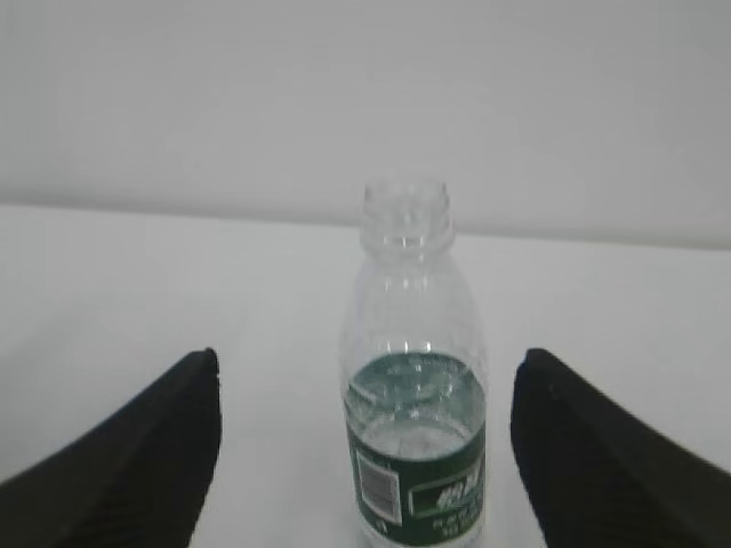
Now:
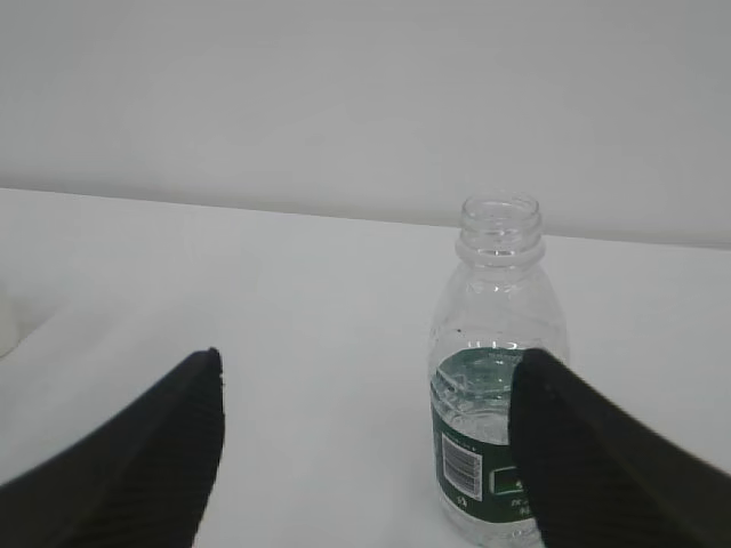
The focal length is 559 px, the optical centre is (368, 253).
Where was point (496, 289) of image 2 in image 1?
[405, 283]
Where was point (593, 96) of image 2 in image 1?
[511, 94]
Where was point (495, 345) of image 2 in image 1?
[407, 348]
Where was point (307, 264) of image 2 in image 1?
[224, 277]
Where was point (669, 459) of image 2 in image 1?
on the gripper
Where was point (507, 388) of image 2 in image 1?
[422, 396]
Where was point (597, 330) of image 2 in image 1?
[526, 331]
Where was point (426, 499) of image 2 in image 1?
[348, 528]
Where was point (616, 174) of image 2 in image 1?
[538, 173]
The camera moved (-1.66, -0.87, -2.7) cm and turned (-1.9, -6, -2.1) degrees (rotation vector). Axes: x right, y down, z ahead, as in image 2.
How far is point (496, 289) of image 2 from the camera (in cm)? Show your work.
In image 1: (405, 283)
Lens distortion: small
Corrected for the turn = (405, 283) rotated by (1.9, 6, 2.1) degrees = (464, 267)
Disparity in x = 464 - 496 = -32 px
Pixels from centre = 464 - 368 = 96 px
Depth = (focal length * move right - pixels from centre * move ahead) / disparity = (559 * (-1.66) - 96 * (-2.7)) / (-32) = (-927.94 - (-259.2)) / (-32) = -668.74 / (-32) = 20.9 cm
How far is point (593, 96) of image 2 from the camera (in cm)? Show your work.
In image 1: (511, 94)
Lens distortion: small
Corrected for the turn = (511, 94) rotated by (1.9, 6, 2.1) degrees = (584, 75)
Disparity in y = 75 - 96 = -21 px
Pixels from centre = 75 - 253 = -178 px
Depth = (focal length * move down - pixels from centre * move ahead) / disparity = (559 * (-0.87) - (-178) * (-2.7)) / (-21) = (-486.33 - 480.6) / (-21) = -966.93 / (-21) = 46.0 cm
